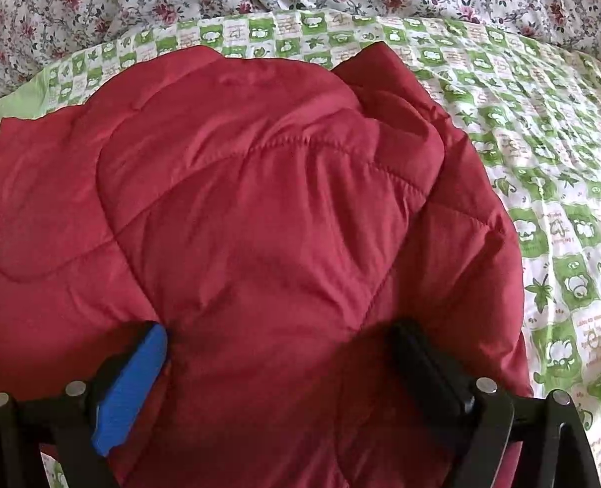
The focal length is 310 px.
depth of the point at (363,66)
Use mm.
188mm, roughly.
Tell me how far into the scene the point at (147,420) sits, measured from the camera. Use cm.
I'd estimate 8.8cm.
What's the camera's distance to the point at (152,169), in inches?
The point at (152,169) sits about 4.8in away.
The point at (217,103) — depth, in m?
Close to 0.140m.
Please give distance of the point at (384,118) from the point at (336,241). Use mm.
Approximately 79mm.
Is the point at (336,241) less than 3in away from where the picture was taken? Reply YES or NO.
NO.
